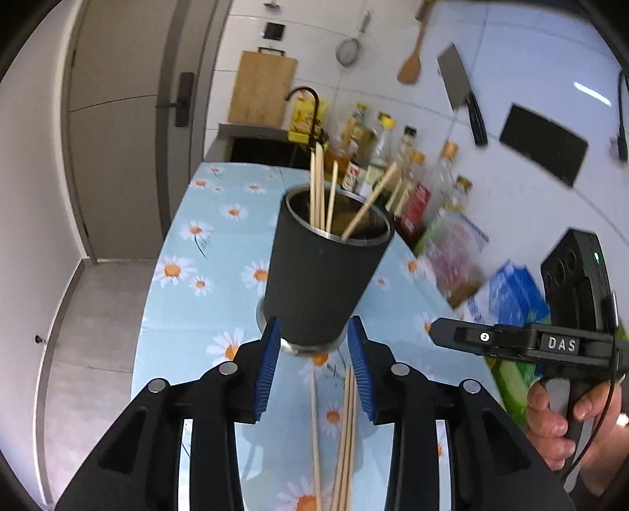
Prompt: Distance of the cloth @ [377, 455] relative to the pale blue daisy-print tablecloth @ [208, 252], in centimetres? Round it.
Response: 36

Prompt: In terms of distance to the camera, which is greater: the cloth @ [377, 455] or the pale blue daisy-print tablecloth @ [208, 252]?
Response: pale blue daisy-print tablecloth

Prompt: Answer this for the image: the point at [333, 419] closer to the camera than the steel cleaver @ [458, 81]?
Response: Yes

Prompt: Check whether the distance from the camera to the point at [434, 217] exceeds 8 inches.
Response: Yes

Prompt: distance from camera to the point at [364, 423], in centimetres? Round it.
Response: 22

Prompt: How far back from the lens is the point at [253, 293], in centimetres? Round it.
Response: 32

